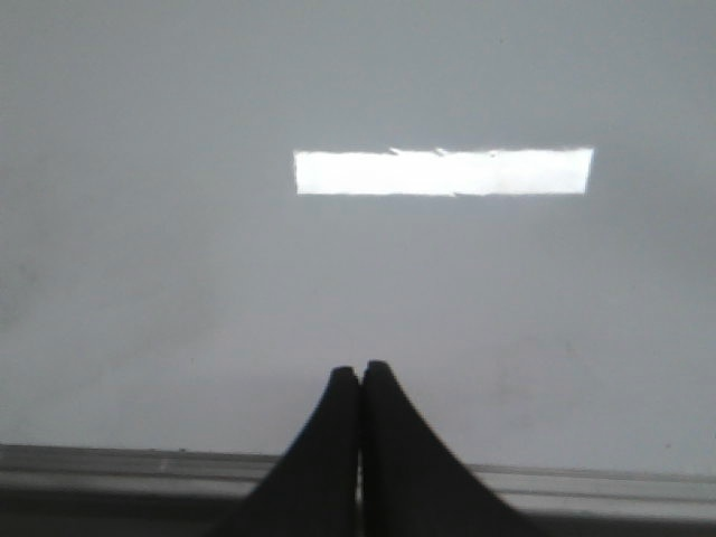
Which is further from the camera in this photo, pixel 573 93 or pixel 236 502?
pixel 573 93

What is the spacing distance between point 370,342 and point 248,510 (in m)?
0.19

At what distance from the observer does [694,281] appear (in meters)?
0.26

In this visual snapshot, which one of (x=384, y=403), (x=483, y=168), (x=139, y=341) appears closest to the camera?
(x=384, y=403)

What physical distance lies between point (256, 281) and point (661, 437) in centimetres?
19.7

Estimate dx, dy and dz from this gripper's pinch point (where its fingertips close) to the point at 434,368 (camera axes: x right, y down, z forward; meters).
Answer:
(0.033, 0.020, 0.137)

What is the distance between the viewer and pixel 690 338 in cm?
25.3

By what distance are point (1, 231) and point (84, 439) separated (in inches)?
4.62

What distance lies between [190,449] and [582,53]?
28.5 cm

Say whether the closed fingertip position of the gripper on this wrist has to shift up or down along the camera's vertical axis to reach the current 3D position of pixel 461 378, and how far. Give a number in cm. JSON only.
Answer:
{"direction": "down", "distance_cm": 2.4}

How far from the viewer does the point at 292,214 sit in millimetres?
280

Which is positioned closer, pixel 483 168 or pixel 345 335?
pixel 345 335

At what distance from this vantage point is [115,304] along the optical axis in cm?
26.9

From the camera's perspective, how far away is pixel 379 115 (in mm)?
296

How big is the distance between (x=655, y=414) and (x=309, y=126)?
21.7 cm

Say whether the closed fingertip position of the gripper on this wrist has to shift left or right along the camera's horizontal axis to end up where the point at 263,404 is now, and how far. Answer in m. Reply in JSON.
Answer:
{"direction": "left", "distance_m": 0.046}

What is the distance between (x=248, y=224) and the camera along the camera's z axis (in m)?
0.28

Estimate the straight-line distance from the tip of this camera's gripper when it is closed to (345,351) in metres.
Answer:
0.14

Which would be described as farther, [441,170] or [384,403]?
[441,170]

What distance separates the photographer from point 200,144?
295 millimetres

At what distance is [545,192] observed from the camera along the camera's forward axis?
278mm

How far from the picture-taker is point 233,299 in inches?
10.54

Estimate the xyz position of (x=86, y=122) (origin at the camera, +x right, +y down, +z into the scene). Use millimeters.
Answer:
(-150, -73, 301)

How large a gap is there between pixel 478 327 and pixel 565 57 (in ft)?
0.52

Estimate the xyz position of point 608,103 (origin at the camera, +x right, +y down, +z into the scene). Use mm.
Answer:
(130, -81, 292)

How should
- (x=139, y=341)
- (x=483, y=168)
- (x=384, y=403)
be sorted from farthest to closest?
(x=483, y=168), (x=139, y=341), (x=384, y=403)

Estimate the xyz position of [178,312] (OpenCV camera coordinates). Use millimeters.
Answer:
(-89, 27, 267)
